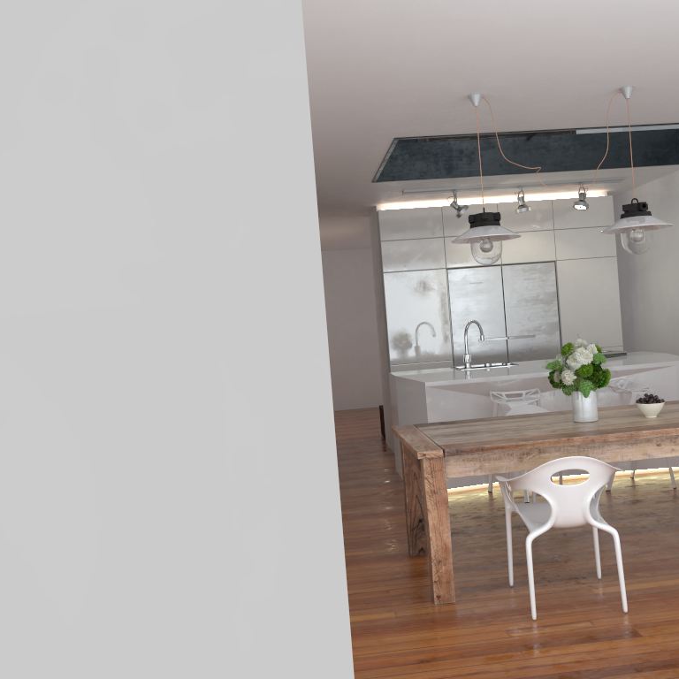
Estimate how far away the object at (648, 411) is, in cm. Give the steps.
Edge pixels: (637, 405), (664, 404)
Physical span: about 14.6 cm
Span in pixels = sqrt((664 - 637)^2 + (405 - 404)^2) = 27 px
Focal length: about 780 px
Depth = focal length * physical span / span in pixels = 780 * 14.6 / 27 = 421.8 cm
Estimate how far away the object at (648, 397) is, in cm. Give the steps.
Edge pixels: (635, 401), (664, 401)
Physical span: about 15.6 cm
Span in pixels = 664 - 635 = 29 px
Depth = focal length * physical span / span in pixels = 780 * 15.6 / 29 = 419.6 cm
